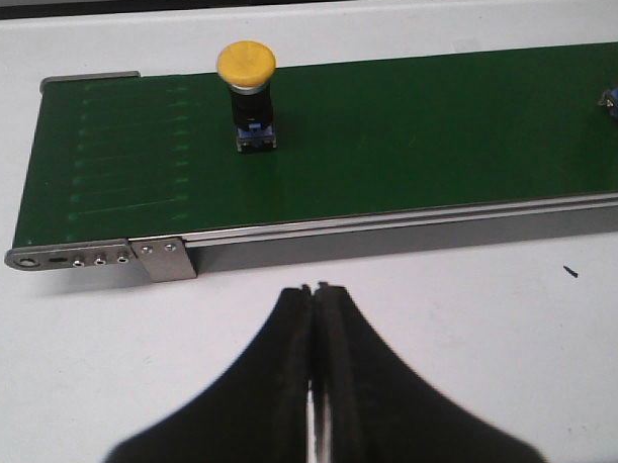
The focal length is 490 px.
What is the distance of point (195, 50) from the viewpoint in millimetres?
517

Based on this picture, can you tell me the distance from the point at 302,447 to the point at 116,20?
0.57 m

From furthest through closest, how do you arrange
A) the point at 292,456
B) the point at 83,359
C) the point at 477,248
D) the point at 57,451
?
the point at 477,248 > the point at 83,359 > the point at 57,451 > the point at 292,456

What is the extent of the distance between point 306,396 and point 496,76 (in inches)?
15.43

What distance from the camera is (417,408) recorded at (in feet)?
0.23

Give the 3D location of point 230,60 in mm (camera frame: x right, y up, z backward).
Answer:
(-49, 106, -303)

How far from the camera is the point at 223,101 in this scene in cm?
39.5

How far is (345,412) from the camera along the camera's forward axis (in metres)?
0.07

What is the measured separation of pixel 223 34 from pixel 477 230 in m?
0.34

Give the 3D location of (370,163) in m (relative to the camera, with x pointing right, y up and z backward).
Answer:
(0.046, 0.051, -0.369)

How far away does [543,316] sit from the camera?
389mm

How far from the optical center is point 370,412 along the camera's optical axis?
0.228ft

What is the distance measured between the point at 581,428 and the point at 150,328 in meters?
0.32

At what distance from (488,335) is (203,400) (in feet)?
1.14

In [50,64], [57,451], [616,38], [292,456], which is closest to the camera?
[292,456]

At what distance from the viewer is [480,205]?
0.35 metres

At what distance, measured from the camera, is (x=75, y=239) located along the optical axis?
33.6 centimetres

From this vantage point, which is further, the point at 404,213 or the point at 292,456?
the point at 404,213

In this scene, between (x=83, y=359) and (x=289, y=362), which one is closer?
(x=289, y=362)

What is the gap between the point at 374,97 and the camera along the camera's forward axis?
39.9 cm

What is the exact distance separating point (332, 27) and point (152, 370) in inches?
15.41

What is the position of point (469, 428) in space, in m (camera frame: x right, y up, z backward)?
(0.021, -0.025, -0.066)
